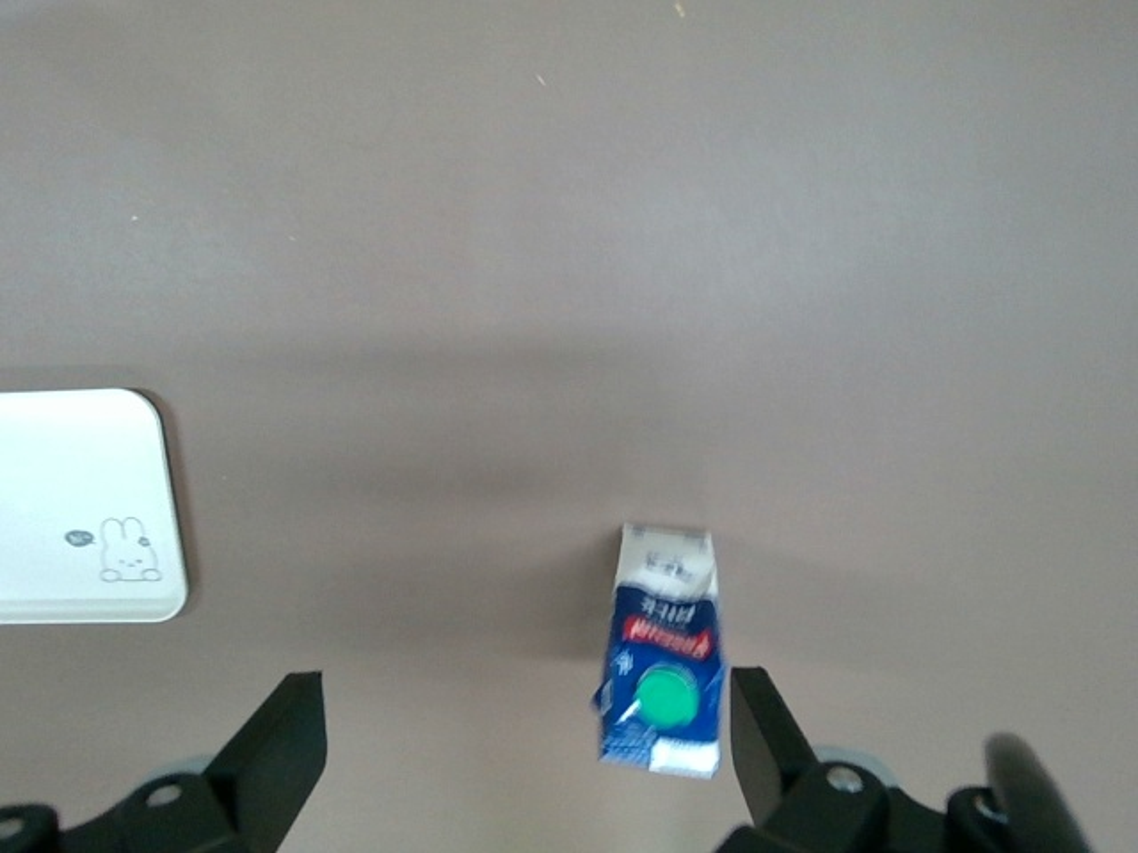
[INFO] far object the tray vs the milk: The tray.
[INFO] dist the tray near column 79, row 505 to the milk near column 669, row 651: 21.8 inches.
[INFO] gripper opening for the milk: 2.8 inches.
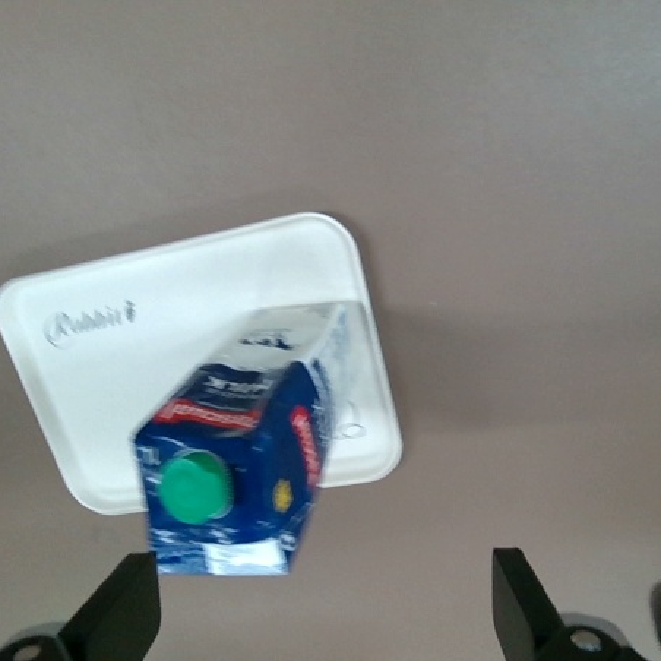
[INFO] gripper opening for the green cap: 1.3 inches.
